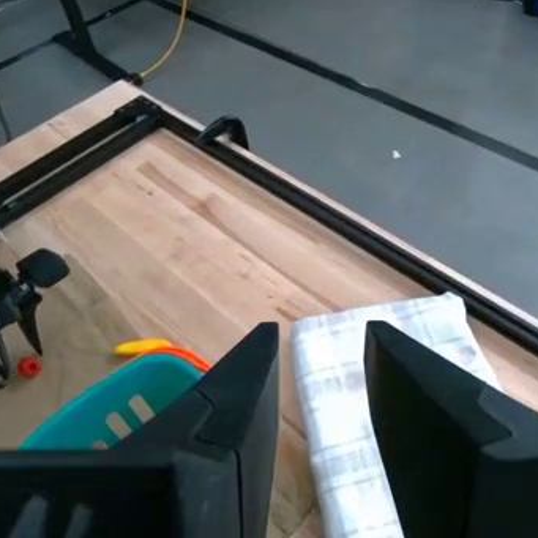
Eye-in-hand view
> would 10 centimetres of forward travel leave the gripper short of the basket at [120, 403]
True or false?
true
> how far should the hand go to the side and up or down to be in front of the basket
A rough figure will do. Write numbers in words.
left sixteen centimetres and down twenty-five centimetres
